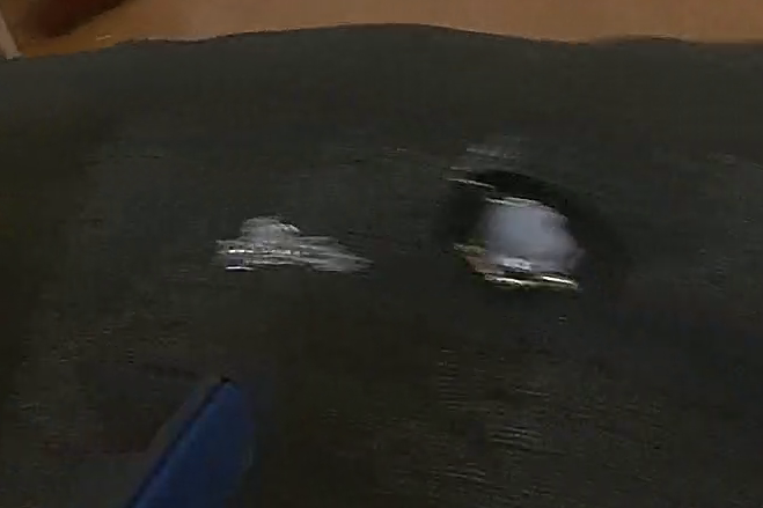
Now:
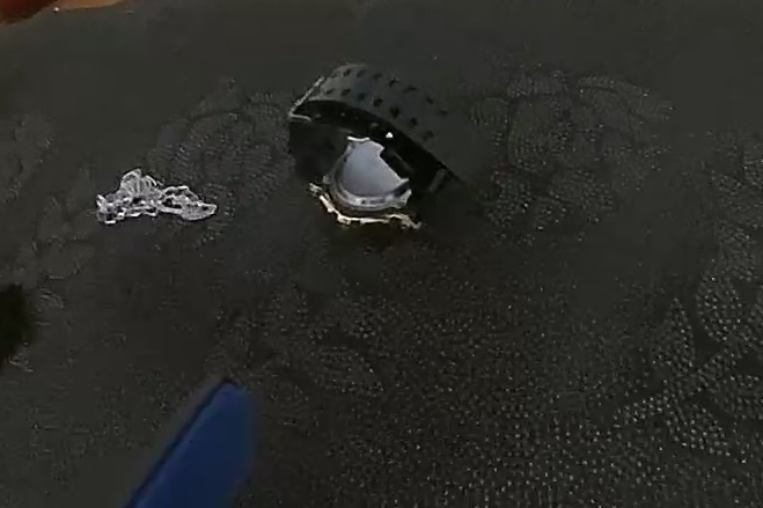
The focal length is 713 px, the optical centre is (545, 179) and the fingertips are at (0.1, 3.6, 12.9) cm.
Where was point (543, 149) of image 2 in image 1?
[655, 213]
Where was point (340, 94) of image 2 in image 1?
[491, 159]
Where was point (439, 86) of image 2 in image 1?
[574, 152]
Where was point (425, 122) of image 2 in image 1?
[559, 184]
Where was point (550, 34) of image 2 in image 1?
[663, 104]
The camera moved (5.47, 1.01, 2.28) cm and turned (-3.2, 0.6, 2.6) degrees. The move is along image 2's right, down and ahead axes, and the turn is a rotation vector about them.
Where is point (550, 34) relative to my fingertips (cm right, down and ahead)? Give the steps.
Same point in image 1: (663, 104)
Lens distortion: small
With the camera's turn undone = (663, 104) rotated by (3.2, -0.6, -2.6) degrees = (652, 58)
Disparity in x = 652 - 550 = 102 px
Pixels from centre = 652 - 545 = 107 px
Depth = (focal length * move right - pixels from centre * move ahead) / disparity = (713 * 5.47 - 107 * 2.28) / 102 = (3900.11 - 243.96) / 102 = 3656.15 / 102 = 35.8 cm
Right of the camera = (x - centre x) * depth / focal length = (550 - 545) * 35.8 / 713 = 0.3 cm
Down from the camera = (y - centre y) * depth / focal length = (34 - 179) * 35.8 / 713 = -7.3 cm
From the fingertips = (right, down, depth) - fingertips = (0.3, -7.3, 35.8) - (0.1, 3.6, 12.9) = (0.2, -10.9, 22.9) cm
If I closed now, would that point be between the fingertips? no
